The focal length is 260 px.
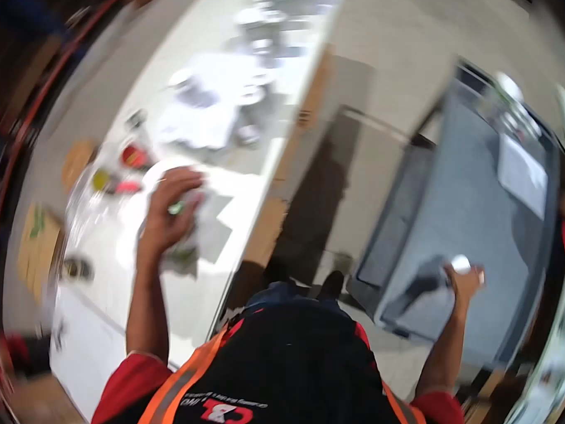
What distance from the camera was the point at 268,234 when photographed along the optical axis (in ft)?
3.546

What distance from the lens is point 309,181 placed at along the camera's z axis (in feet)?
5.095

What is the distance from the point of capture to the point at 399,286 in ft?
2.054

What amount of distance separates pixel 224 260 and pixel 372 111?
1.278 metres

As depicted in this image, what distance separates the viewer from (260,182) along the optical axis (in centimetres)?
76.2

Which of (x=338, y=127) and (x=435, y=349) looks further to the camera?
(x=338, y=127)

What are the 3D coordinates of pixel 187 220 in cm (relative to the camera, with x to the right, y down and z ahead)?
(-14.5, 1.3, 37.0)

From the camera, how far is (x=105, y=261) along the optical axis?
0.744 m

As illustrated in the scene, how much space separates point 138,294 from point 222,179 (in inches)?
18.53

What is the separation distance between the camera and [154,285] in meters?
0.363

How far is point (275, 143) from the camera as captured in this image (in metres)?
0.769

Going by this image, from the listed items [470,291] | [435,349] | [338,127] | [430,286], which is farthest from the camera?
[338,127]

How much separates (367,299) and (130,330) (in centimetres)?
72.8

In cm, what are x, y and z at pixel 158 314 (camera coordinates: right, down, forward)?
(-20.7, 17.7, 37.3)

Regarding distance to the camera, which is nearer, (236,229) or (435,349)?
(435,349)

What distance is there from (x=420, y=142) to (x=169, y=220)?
1.346 m

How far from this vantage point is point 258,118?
72.1 cm

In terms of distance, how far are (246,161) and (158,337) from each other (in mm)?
552

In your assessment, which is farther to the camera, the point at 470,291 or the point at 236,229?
the point at 236,229

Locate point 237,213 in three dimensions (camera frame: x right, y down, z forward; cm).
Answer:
(-13.1, 0.5, 74.9)

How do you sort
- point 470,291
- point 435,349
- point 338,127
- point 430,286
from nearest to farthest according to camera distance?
point 435,349 < point 470,291 < point 430,286 < point 338,127

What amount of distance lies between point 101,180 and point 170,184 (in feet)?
2.170

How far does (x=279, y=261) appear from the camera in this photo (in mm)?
1576
